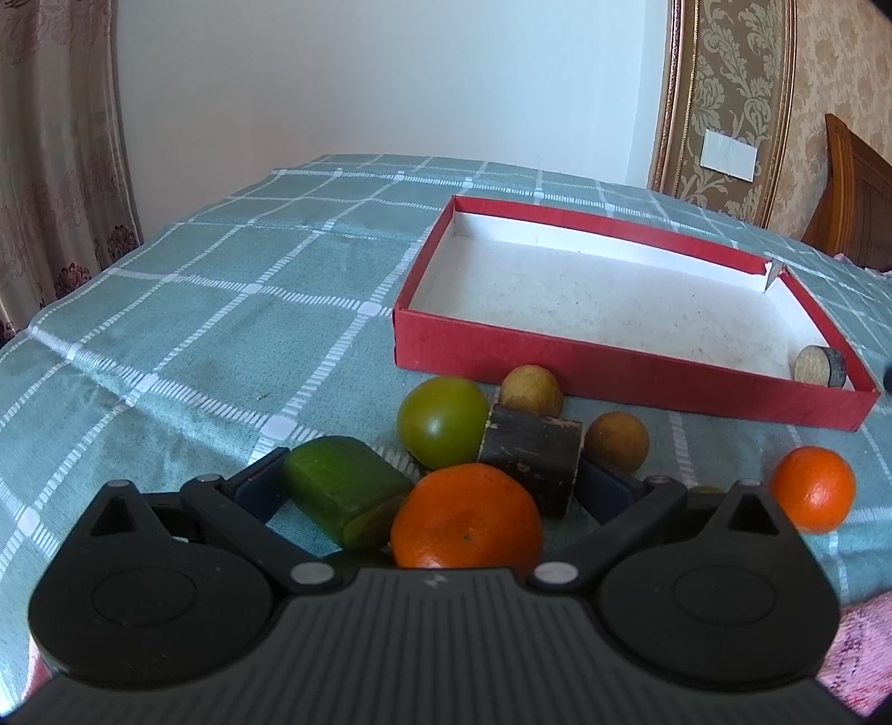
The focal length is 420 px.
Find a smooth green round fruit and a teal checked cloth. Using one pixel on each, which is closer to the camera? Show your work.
Smooth green round fruit: pixel (444, 428), depth ≈ 14.3 cm
Teal checked cloth: pixel (223, 313), depth ≈ 24.4 cm
Depths: 14.3 < 24.4
Closer: smooth green round fruit
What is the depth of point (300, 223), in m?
0.369
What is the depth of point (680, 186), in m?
0.755
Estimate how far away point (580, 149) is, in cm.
80.3
